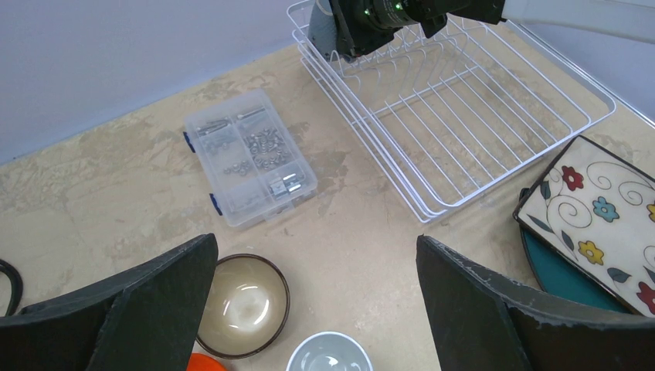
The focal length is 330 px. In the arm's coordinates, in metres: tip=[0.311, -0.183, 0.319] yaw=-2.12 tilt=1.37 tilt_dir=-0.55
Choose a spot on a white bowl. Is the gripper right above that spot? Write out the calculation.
White bowl: at (328, 352)
Going straight down, the gripper lands at: (324, 331)
Gap right in the picture ~ 0.006 m
Gap up in the picture ~ -0.028 m
Picture right, in the arm's axes = (cos(yaw), sin(yaw)) = (cos(-2.12), sin(-2.12)) = (-0.522, -0.853)
Picture up, in the arm's axes = (-sin(yaw), cos(yaw)) = (0.853, -0.522)
Move = gap right * picture right + gap up * picture up = 0.006 * (-0.522, -0.853) + (-0.028) * (0.853, -0.522) = (-0.027, 0.009) m
Target = tip + move = (0.311, -0.183) + (-0.027, 0.009) = (0.284, -0.174) m
Distance to move = sqrt((-0.027)**2 + 0.009**2) = 0.028 m
Lined up (within 0.02 m)? 0.028 >= 0.02, so no
